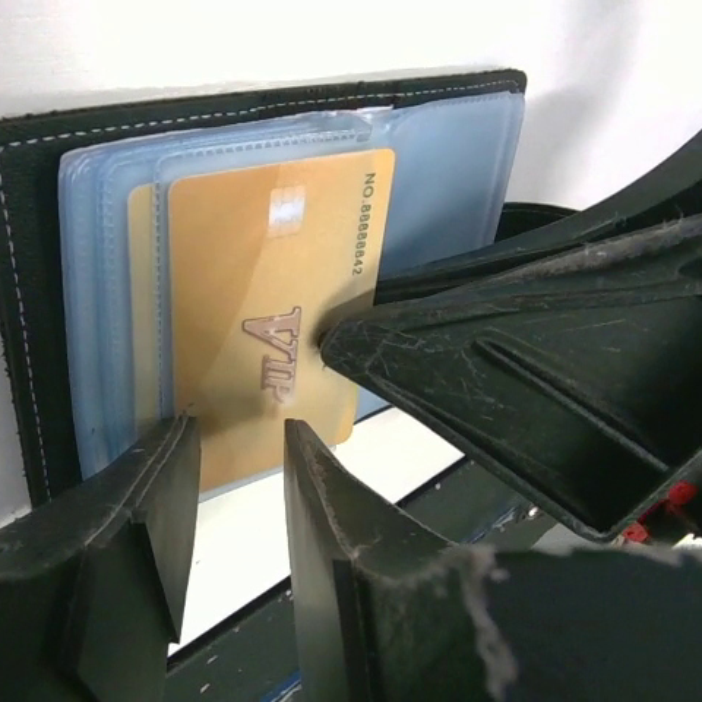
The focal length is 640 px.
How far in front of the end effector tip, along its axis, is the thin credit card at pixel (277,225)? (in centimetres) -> 2.6 centimetres
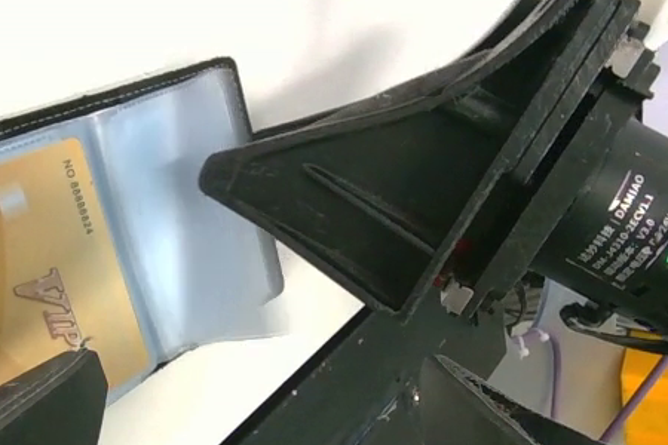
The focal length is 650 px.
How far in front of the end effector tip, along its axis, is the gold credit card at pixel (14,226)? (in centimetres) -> 5.6 centimetres
